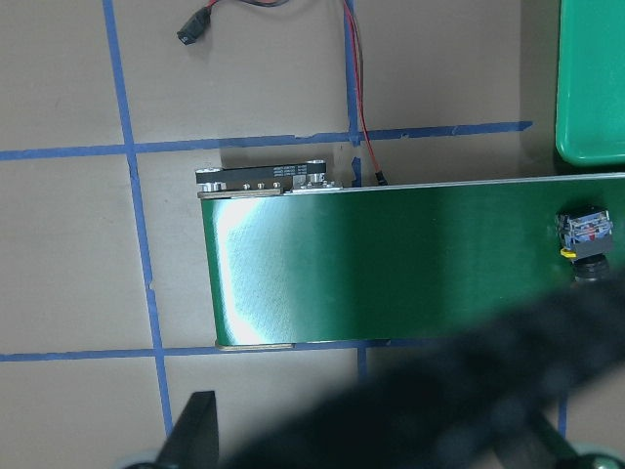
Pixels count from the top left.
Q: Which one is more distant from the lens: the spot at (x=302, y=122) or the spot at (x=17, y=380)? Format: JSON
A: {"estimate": "spot at (x=17, y=380)"}
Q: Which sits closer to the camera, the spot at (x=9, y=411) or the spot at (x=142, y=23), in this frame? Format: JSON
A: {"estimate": "spot at (x=142, y=23)"}
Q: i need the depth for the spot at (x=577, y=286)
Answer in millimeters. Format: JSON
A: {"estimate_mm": 432}
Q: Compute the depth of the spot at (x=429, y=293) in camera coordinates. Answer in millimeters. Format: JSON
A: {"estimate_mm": 439}
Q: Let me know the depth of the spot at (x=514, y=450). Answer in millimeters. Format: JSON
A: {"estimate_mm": 130}
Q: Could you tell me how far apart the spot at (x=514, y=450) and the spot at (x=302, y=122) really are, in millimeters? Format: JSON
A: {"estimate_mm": 395}
